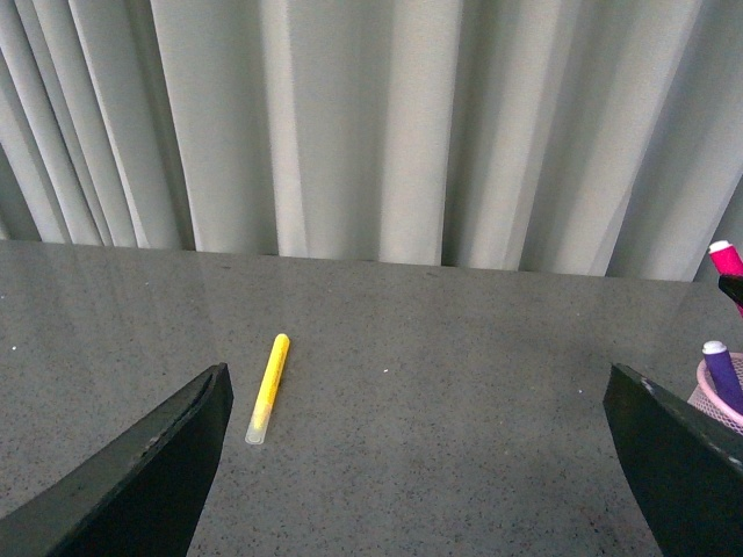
### The purple pen @ (715, 353): nearer than 50 centimetres to the end effector's fingertips? Yes or no?
Yes.

### what correction lines the end effector up with the yellow marker? horizontal and vertical
Round it.
11 centimetres left / 23 centimetres down.

### Can you tell me the distance from the gripper's fingers to the pink pen @ (721, 260)? Round it.
Roughly 32 centimetres.

### What's the approach-axis offset to the yellow marker from the fingertips? Round it.
Roughly 23 centimetres.

